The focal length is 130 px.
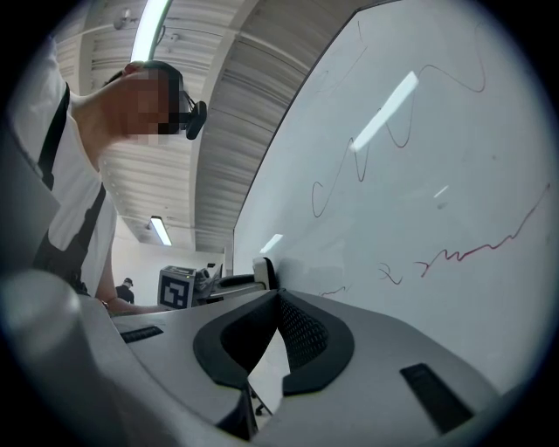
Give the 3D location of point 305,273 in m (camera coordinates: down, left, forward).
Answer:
(0.088, -0.046, 0.216)

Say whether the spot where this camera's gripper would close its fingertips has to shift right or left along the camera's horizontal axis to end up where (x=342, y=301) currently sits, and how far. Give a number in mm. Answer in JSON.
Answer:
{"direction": "right", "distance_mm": 88}

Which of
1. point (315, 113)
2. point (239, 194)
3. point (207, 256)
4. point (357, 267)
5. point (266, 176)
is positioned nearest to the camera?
point (357, 267)

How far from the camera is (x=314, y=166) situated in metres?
0.231

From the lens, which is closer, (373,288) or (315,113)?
(373,288)

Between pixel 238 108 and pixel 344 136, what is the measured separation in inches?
66.58

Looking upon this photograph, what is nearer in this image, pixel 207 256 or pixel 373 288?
pixel 373 288

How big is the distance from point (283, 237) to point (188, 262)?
427.6 centimetres

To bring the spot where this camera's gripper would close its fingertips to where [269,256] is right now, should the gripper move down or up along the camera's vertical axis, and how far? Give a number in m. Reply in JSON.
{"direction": "down", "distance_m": 0.040}

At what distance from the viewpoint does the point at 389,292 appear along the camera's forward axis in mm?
97

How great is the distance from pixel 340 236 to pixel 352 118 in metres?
0.182

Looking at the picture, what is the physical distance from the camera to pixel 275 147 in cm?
43.4

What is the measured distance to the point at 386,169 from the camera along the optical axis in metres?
0.116

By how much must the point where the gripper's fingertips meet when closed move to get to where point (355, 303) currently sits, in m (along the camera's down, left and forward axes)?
(0.042, -0.097, 0.021)

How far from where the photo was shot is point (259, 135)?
5.131 feet

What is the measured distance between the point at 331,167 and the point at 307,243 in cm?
13.2

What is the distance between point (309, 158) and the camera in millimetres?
247

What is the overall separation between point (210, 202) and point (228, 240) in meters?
1.702

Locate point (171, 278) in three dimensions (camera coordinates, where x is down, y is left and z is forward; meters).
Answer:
(0.092, 0.175, 0.173)

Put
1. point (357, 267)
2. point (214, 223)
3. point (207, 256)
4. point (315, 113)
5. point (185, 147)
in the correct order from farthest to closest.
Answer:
point (207, 256) → point (214, 223) → point (185, 147) → point (315, 113) → point (357, 267)

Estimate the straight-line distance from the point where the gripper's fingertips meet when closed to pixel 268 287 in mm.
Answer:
152

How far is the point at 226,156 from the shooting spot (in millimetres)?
1739

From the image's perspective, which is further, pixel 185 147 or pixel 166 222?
pixel 166 222

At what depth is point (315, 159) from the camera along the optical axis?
9.05 inches

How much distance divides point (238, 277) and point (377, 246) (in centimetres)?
27.3

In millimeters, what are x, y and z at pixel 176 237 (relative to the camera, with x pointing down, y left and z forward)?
(441, 2881, 3212)

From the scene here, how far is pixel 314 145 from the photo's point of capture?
239 millimetres
